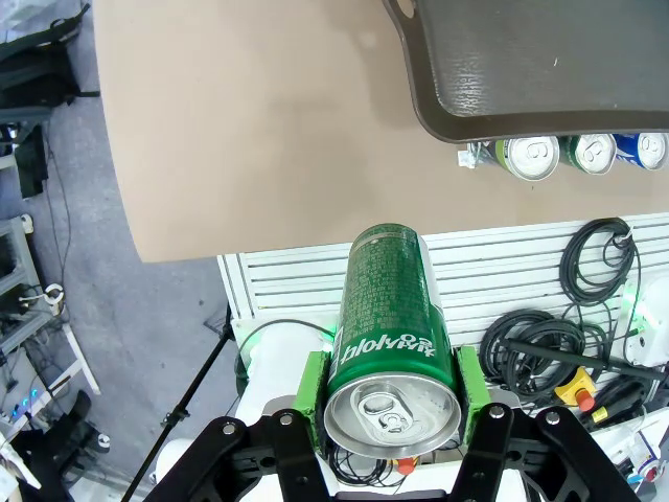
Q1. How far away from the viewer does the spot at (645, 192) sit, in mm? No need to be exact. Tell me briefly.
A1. About 425 millimeters from the camera.

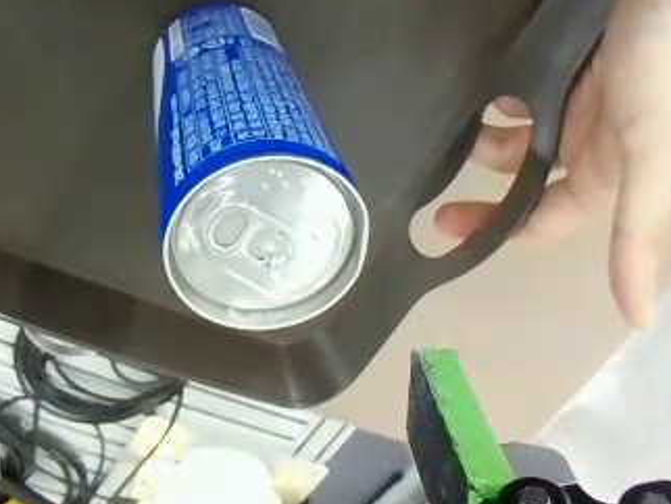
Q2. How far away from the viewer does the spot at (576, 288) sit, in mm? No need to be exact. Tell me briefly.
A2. About 638 millimeters from the camera.

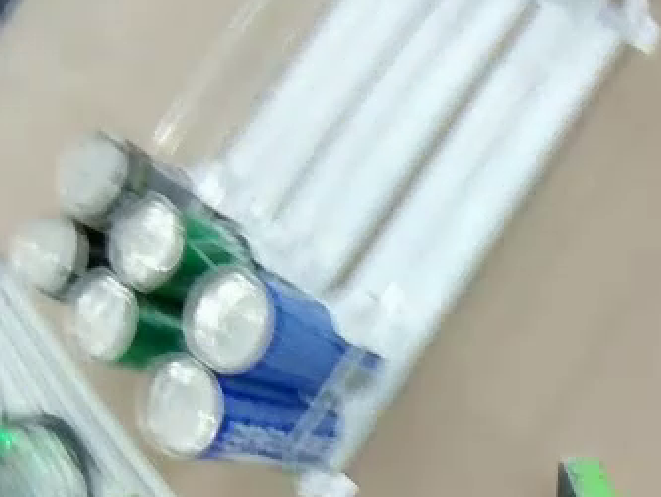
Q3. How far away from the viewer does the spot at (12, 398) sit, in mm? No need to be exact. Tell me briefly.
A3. About 861 millimeters from the camera.

